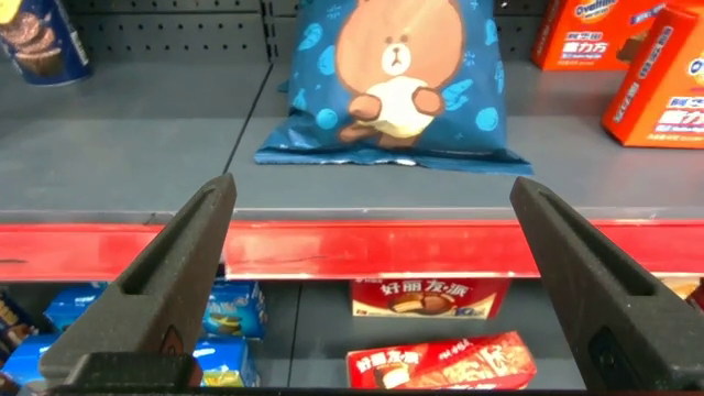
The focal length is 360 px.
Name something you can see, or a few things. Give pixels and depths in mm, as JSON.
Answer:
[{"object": "bear-printed chips bag", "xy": [397, 81], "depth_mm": 260}]

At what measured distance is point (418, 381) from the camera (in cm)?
46.2

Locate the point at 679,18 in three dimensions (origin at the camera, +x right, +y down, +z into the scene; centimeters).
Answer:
(24.2, -13.1, 26.2)

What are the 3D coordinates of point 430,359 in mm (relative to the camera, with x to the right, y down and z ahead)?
(110, 221, 487)

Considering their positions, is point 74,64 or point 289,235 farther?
point 74,64

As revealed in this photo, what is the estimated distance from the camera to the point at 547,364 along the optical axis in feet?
1.949

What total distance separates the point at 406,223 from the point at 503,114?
4.40 inches

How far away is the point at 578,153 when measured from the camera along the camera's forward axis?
302 mm

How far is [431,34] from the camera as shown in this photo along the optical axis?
25.6cm

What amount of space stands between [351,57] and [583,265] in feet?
0.736

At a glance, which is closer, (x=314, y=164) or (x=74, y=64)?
(x=314, y=164)

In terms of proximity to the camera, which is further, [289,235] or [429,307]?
[429,307]

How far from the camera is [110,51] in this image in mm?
500

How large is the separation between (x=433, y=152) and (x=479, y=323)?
18.75 inches

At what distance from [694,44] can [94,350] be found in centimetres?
37.8

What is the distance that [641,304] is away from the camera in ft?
0.241

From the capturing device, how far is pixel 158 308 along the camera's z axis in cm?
7.1

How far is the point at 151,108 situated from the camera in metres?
0.375
